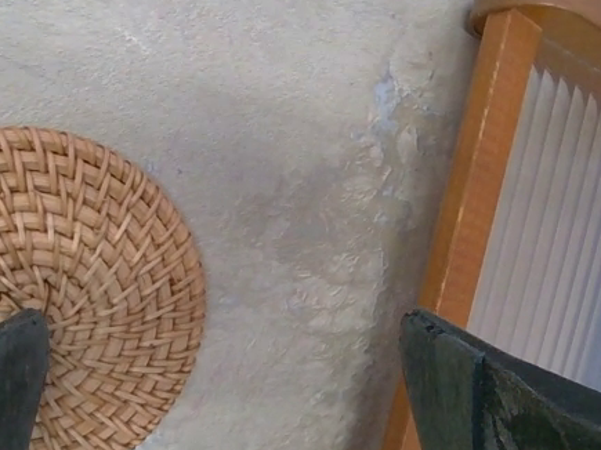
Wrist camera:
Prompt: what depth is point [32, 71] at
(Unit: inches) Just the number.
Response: 5.8

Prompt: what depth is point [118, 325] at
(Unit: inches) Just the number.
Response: 6.5

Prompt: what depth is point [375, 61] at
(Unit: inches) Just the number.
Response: 8.3

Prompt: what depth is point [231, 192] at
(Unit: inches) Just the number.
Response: 7.2

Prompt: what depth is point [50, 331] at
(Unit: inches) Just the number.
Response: 5.6

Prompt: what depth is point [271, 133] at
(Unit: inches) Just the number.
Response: 7.5

